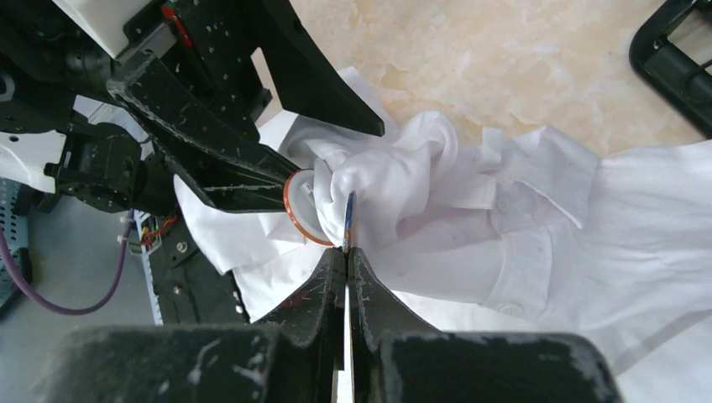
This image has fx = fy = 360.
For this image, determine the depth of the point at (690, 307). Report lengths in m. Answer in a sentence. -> By my estimate, the point at (690, 307) is 0.242 m from the camera.
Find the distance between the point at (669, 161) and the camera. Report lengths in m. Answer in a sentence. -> The point at (669, 161) appears at a camera distance of 0.270 m.
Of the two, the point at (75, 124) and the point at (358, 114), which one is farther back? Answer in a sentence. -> In this photo, of the point at (75, 124) and the point at (358, 114), the more distant one is the point at (75, 124).
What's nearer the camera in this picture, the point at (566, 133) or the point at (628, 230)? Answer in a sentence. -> Of the point at (566, 133) and the point at (628, 230), the shallower in depth is the point at (628, 230).
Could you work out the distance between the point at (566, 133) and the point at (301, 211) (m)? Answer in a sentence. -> Measured point to point, the point at (566, 133) and the point at (301, 211) are 0.253 m apart.
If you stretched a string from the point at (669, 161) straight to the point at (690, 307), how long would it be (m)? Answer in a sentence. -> distance from the point at (669, 161) to the point at (690, 307) is roughly 0.106 m
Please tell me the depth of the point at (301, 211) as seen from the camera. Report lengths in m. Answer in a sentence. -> Seen from the camera, the point at (301, 211) lies at a depth of 0.175 m.
